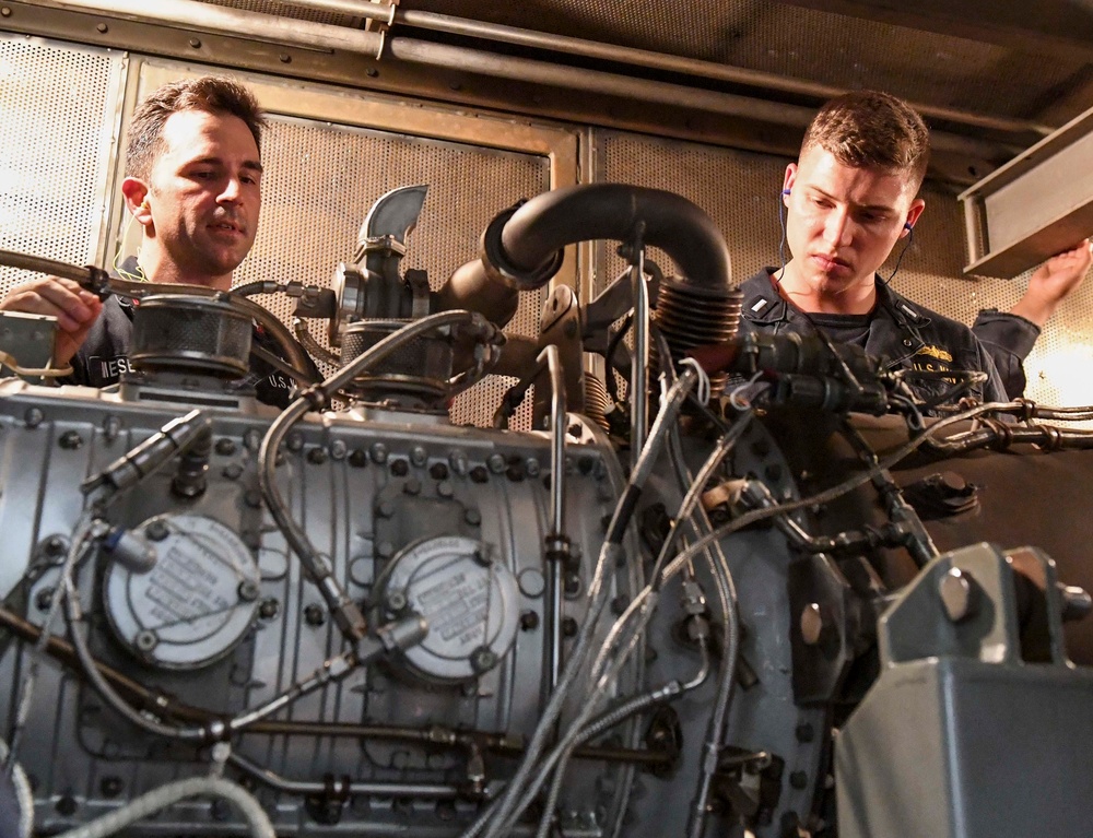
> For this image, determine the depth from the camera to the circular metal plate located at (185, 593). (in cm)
about 136 centimeters
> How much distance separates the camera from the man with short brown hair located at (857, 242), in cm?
about 219 centimeters
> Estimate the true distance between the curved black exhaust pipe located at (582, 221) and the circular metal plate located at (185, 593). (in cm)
about 49 centimeters
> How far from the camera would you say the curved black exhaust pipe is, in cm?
about 150 centimeters
